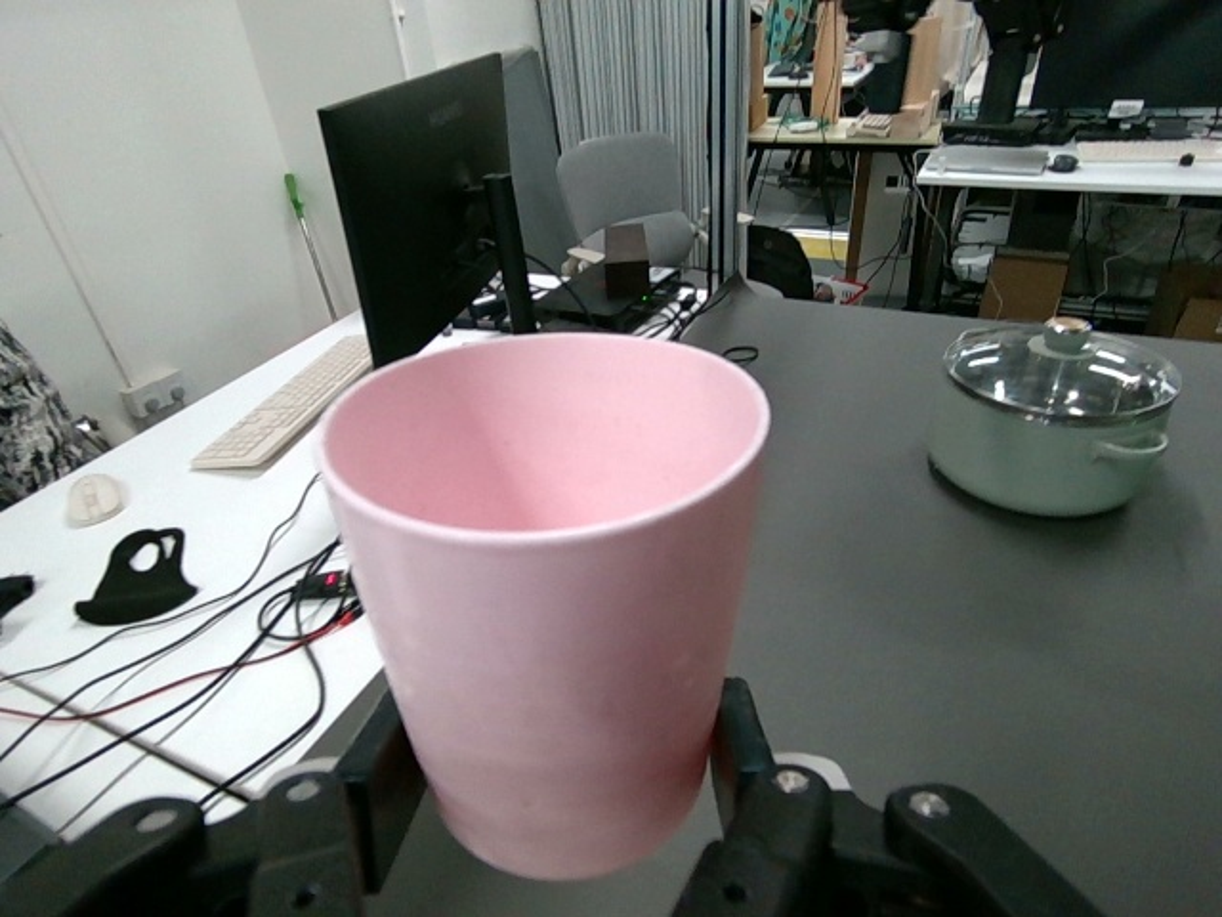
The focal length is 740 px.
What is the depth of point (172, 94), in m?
2.09
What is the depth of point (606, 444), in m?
0.15
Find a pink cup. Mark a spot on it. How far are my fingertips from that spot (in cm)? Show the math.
Where the fingertips would meet: at (570, 746), depth ≈ 16.4 cm
Pink cup: at (545, 491), depth ≈ 15.6 cm
Forward = object depth - fingertip depth = 15.6 - 16.4 = -0.8 cm
Right of the fingertips ≈ -0.5 cm
Down from the fingertips ≈ -5.7 cm
Total distance = sqrt(forward^2 + right^2 + down^2) = sqrt((-0.8)^2 + (-0.5)^2 + (-5.7)^2) = 5.8 cm
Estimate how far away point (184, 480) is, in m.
1.04
